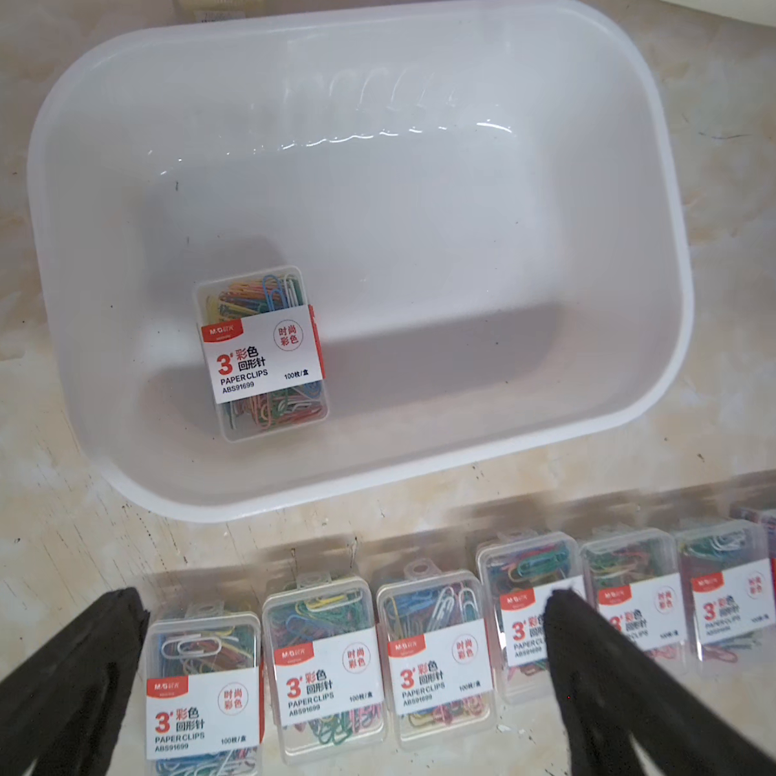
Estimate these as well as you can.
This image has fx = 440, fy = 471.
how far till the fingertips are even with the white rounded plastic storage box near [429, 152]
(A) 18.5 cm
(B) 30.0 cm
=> A
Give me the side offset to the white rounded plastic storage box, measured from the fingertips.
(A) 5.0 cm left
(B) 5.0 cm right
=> B
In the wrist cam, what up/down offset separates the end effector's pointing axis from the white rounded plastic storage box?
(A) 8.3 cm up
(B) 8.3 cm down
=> A
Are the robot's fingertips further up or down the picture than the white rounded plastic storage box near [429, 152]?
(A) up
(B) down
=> B
